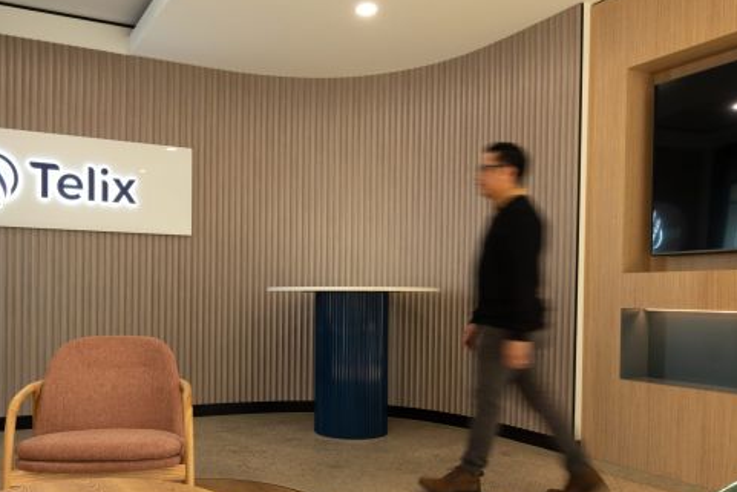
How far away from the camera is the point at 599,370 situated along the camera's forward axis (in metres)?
4.35

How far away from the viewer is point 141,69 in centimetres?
559

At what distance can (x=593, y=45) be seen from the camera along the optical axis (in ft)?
15.1

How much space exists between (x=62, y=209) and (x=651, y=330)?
428 centimetres

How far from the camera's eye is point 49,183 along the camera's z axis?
16.8 feet

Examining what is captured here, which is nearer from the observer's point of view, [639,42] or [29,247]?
[639,42]

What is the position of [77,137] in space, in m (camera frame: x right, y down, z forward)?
(-2.33, -0.87, 5.27)

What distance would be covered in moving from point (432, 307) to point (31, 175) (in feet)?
11.0

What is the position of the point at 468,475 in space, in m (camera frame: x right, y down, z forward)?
(0.50, 1.17, 3.45)

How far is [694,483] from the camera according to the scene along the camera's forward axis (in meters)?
3.77

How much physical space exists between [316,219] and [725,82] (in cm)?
331

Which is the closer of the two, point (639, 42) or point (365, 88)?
point (639, 42)

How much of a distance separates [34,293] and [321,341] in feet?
7.46

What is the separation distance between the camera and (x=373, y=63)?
19.1ft

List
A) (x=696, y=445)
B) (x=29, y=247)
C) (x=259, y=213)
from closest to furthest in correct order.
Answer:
(x=696, y=445) < (x=29, y=247) < (x=259, y=213)

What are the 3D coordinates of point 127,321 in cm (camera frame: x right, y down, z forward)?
(-198, 62, 540)

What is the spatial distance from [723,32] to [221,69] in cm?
379

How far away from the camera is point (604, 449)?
14.0ft

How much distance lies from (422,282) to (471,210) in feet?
2.50

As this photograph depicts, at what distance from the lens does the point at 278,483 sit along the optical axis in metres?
3.67

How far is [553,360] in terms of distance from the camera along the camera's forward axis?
4705 millimetres

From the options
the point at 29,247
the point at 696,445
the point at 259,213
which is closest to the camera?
the point at 696,445
